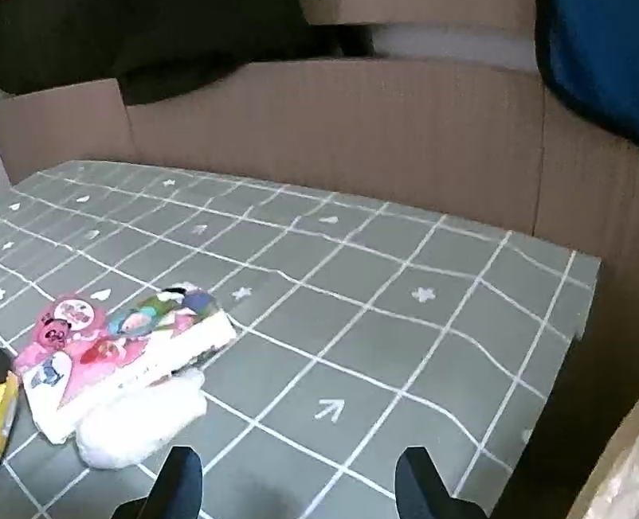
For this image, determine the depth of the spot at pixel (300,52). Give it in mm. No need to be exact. 358mm.
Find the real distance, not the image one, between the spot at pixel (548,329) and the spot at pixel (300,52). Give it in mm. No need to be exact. 265mm.
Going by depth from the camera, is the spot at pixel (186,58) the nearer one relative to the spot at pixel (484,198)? Nope.
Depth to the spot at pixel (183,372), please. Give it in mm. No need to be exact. 230mm.
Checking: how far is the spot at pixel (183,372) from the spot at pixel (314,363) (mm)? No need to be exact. 66mm.
